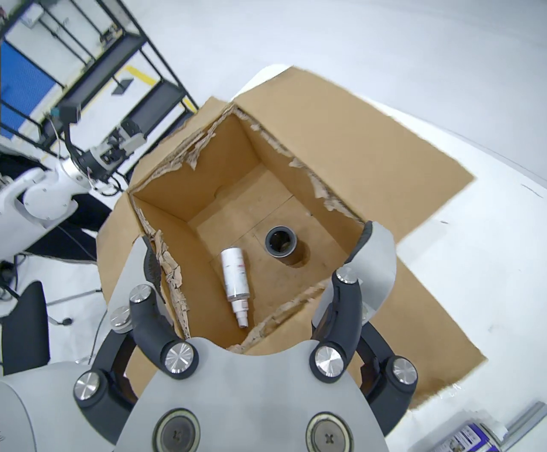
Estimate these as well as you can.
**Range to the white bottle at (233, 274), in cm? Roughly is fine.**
37

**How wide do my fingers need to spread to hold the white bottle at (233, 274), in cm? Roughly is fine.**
4

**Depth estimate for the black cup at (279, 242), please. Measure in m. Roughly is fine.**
0.34

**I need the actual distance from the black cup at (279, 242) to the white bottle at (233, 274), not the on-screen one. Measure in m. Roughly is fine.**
0.10

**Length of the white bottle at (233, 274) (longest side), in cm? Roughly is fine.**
14

